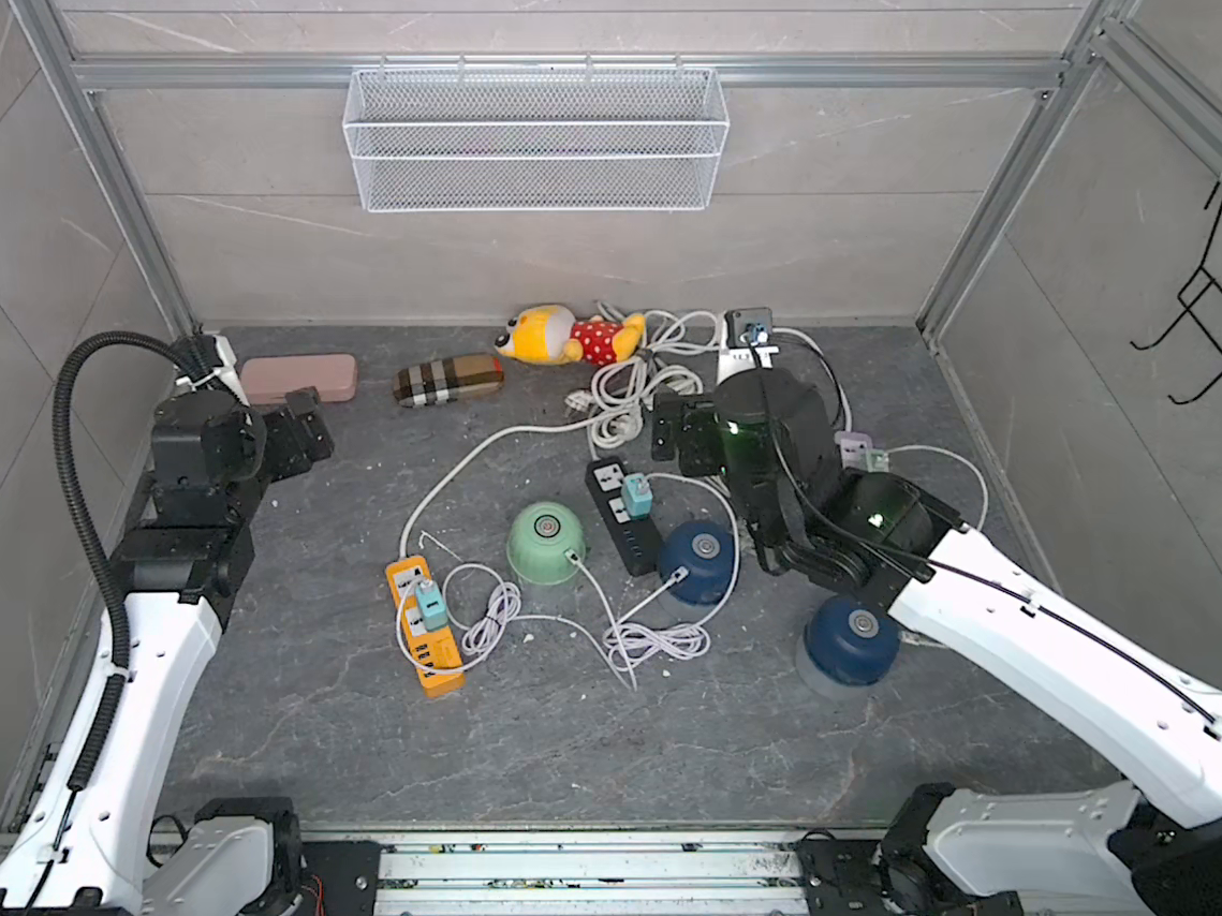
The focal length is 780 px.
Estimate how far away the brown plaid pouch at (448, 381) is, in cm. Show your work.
Actual size ≈ 16.1 cm
Opposite edges: (393, 392), (503, 370)
Size in pixels = √((503 − 393)² + (392 − 370)²) = 112 px
Distance from the camera = focal length × actual size ÷ size in pixels = 780 × 16.1 ÷ 112 = 112.1 cm
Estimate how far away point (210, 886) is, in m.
0.541
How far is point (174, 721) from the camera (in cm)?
48.4
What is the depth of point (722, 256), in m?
1.154
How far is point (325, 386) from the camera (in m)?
1.128
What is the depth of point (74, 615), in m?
0.984
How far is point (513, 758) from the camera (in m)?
0.831
